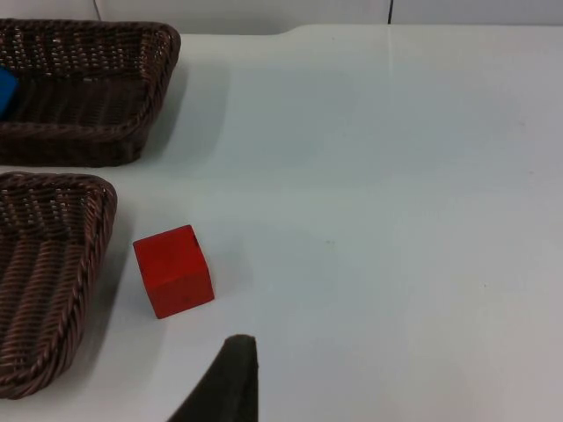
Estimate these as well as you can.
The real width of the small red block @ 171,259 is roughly 47 millimetres.
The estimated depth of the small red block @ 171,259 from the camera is 417 millimetres.
